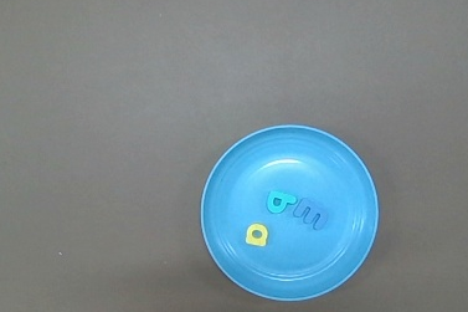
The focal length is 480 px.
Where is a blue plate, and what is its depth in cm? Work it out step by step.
Location: (291, 197)
Edge pixels: (201, 213), (378, 213)
Size in the image = 378 - 201 = 177 px
Real size ≈ 19.7 cm
Depth = focal length · real size / size in the image = 480 · 19.7 / 177 = 53.4 cm
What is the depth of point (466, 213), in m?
0.555
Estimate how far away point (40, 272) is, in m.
0.578
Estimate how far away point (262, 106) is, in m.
0.557
